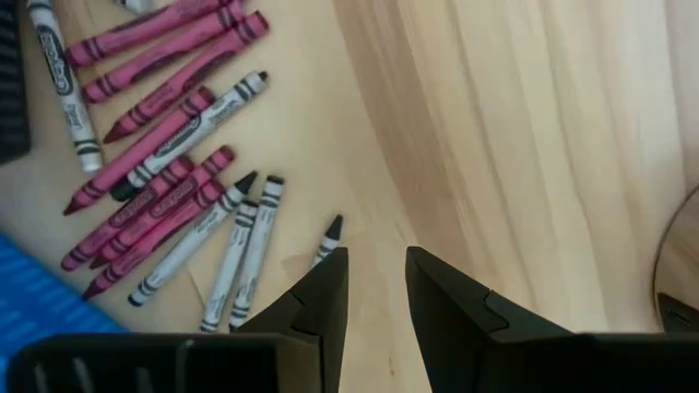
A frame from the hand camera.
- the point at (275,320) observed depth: 0.06 meters
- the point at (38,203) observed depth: 0.17 meters
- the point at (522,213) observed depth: 0.18 meters
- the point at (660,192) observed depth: 0.18 meters
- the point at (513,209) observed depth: 0.18 meters
